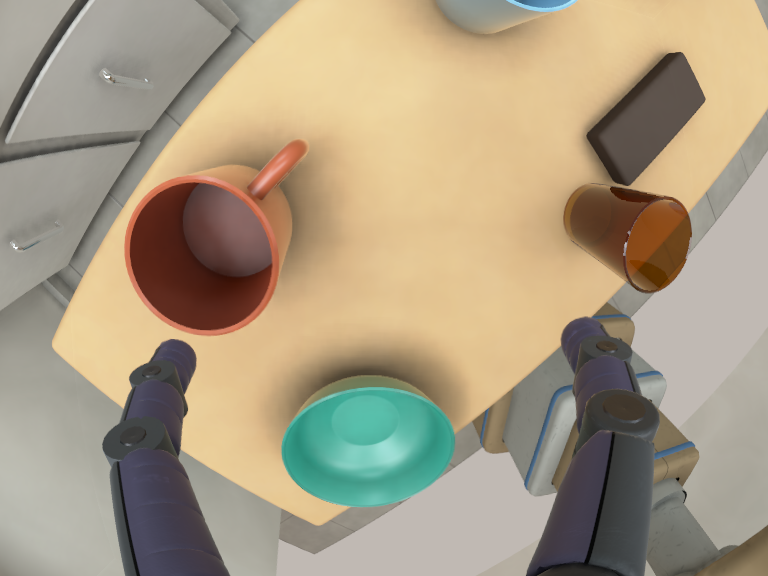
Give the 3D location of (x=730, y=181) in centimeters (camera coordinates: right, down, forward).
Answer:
(142.7, -43.9, 116.6)

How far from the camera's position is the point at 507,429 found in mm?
792

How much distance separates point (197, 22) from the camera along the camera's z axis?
2.038 feet

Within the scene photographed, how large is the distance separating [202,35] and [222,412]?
79.6cm

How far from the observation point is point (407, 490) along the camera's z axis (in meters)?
0.328

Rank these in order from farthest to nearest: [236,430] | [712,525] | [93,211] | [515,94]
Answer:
1. [712,525]
2. [93,211]
3. [236,430]
4. [515,94]

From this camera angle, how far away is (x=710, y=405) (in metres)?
1.602

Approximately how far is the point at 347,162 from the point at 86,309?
9.97 inches

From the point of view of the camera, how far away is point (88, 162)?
2.216 feet

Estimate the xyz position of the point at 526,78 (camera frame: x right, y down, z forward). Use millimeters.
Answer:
(103, -152, 250)

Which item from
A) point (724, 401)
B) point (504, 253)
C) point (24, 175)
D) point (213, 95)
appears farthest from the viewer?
point (724, 401)

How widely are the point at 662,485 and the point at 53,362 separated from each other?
4.663 ft

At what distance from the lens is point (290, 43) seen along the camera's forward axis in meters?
0.226

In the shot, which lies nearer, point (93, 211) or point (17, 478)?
point (17, 478)

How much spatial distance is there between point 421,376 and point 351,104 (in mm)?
223

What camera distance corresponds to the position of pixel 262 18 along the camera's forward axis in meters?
0.847

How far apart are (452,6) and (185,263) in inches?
9.60

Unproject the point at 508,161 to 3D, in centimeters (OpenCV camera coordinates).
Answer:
(9.1, -9.3, 27.3)

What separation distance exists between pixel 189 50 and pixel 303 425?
0.826 meters

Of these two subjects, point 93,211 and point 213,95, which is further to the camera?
point 93,211

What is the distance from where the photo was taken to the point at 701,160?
286mm

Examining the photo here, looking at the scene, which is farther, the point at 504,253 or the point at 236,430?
the point at 236,430

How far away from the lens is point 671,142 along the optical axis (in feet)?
0.909
